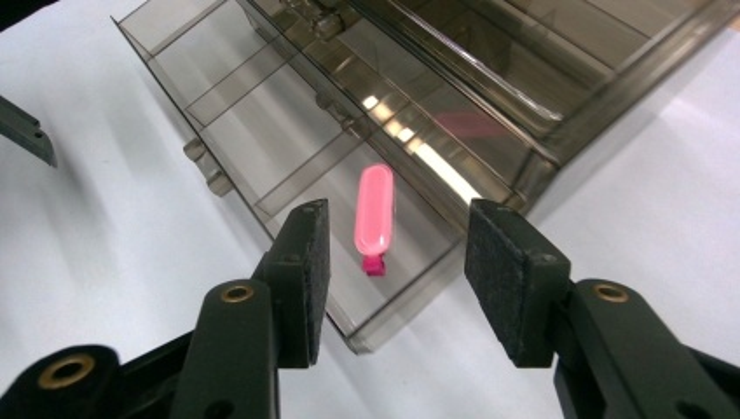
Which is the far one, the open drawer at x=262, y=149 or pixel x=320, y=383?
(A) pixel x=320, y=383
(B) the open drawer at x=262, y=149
B
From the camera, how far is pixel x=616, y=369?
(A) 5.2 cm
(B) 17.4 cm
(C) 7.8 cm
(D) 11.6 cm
A
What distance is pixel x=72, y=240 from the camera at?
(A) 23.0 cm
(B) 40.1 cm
A
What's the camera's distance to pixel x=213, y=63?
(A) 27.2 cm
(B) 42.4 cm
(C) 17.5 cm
A
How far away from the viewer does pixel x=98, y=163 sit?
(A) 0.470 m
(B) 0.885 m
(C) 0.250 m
C
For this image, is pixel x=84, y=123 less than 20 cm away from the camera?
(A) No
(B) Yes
A
